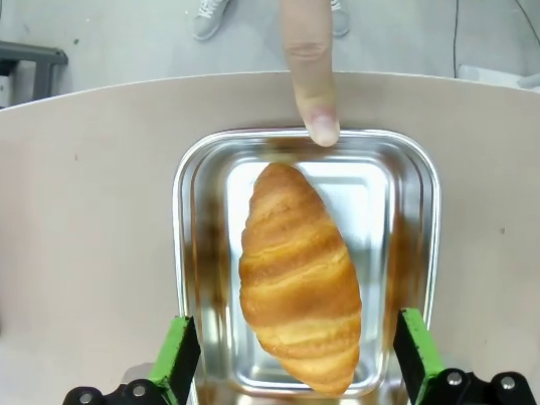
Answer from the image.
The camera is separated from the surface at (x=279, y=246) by 186 mm.
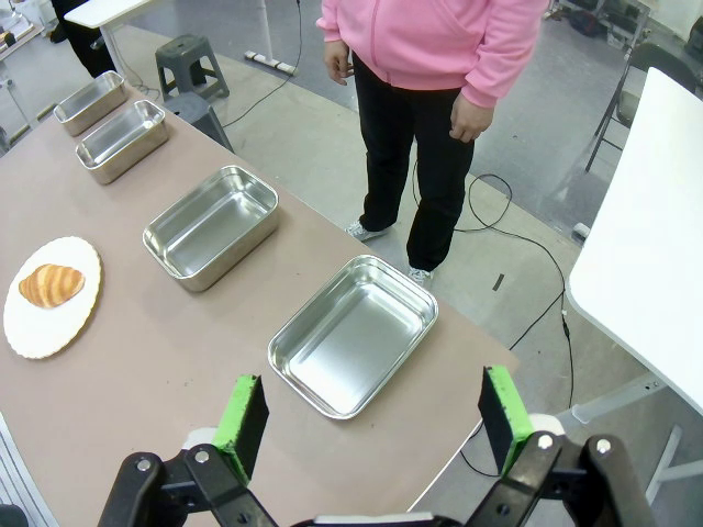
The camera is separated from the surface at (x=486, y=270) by 1566 mm.
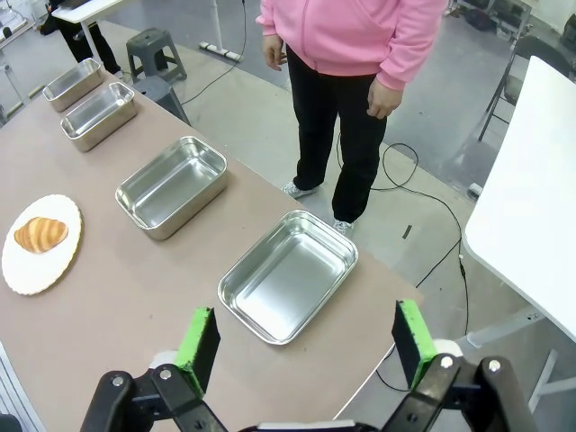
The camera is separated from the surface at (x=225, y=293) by 442 mm.
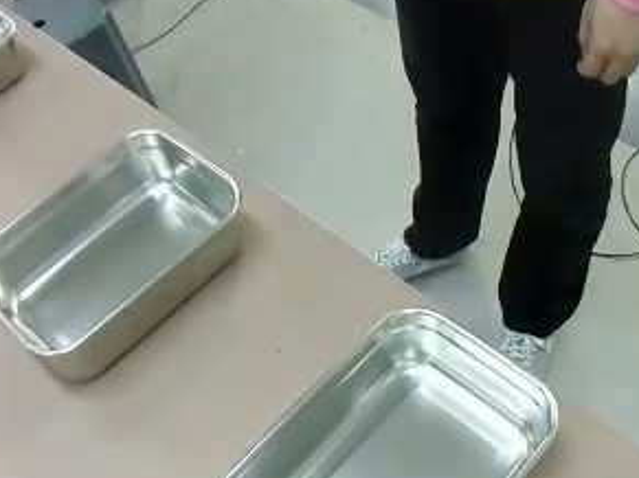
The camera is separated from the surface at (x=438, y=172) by 1416 mm.
